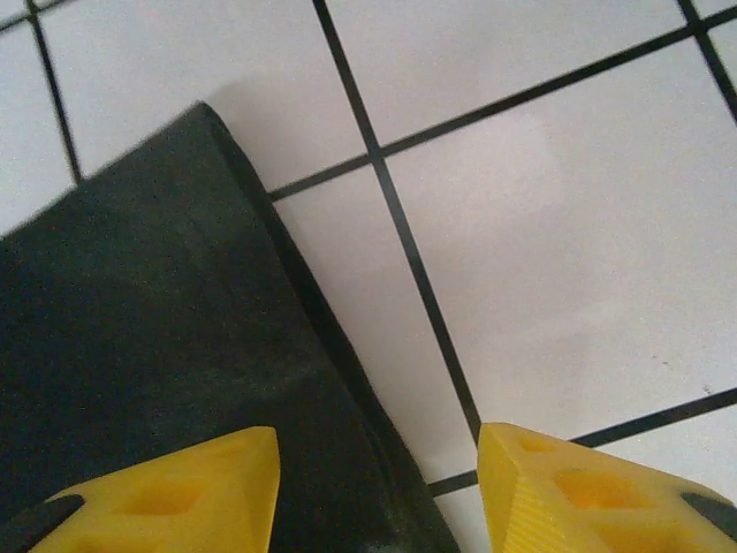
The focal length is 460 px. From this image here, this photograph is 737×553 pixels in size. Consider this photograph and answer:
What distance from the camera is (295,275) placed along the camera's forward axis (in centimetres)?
14.0

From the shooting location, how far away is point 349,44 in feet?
0.48

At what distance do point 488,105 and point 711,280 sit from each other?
0.08 m

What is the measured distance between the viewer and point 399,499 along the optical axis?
12.9cm

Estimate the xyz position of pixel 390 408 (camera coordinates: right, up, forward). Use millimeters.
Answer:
(7, -38, 135)

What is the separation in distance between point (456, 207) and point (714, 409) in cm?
8.9

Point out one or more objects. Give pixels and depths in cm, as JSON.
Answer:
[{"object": "black cloth", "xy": [128, 324], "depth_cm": 14.8}]

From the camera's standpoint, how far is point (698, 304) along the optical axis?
0.12m

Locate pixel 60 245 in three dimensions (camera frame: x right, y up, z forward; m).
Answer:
(-0.104, 0.012, 0.153)

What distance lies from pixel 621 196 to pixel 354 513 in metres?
0.12

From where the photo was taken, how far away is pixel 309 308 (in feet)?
0.45

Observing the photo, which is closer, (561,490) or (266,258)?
(561,490)

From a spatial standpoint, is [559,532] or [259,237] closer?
[559,532]

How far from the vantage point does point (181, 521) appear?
58mm

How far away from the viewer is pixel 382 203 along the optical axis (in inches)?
5.53

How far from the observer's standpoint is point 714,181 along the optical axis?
12.7 cm

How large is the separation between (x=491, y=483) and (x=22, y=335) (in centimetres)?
15.9
